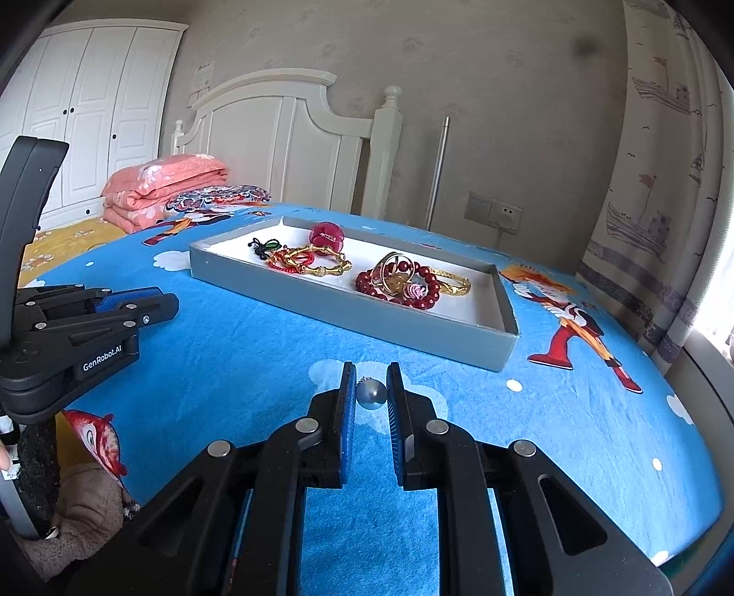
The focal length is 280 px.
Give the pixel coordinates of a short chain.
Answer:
[371, 393]

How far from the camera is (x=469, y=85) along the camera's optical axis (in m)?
0.664

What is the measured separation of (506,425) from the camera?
14.3 cm

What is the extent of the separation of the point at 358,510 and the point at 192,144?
1867 mm

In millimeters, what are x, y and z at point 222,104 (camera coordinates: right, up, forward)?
(-752, 1021, 1041)

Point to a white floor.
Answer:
(345, 280)

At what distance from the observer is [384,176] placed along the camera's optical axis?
85.5 centimetres

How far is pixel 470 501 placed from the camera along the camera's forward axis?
1.74 inches

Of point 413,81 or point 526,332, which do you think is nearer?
point 526,332

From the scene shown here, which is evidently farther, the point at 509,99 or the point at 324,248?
the point at 509,99

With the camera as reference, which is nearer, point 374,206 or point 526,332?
point 526,332

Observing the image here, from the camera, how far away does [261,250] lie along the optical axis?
0.311 meters

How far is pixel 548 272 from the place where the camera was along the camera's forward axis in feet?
1.679

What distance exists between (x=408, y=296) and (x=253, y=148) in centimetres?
119.3

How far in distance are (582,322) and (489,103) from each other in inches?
29.78

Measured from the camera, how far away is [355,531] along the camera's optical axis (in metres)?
0.084

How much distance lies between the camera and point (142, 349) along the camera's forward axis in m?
0.145

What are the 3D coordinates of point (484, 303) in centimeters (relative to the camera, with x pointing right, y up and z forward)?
(12.1, 0.0, 28.1)

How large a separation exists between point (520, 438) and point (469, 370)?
0.210 ft
